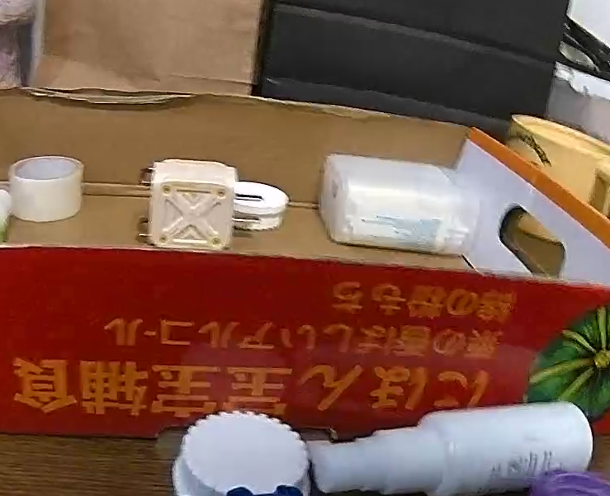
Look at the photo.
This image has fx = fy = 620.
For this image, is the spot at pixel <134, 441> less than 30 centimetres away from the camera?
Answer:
yes
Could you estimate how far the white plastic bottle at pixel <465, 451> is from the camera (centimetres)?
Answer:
It's roughly 17.7 centimetres from the lens.
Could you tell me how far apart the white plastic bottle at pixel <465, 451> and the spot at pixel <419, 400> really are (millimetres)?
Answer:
30 millimetres
